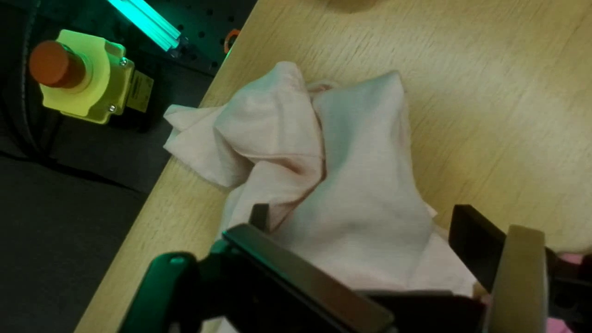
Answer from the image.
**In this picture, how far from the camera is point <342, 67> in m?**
0.242

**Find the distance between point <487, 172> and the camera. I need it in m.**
0.229

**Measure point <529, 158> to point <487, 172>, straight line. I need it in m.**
0.028

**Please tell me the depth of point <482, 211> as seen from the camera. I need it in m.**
0.229

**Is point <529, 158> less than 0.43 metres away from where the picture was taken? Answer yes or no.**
yes

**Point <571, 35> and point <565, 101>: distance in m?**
0.043

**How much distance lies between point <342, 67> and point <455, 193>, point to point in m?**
0.117

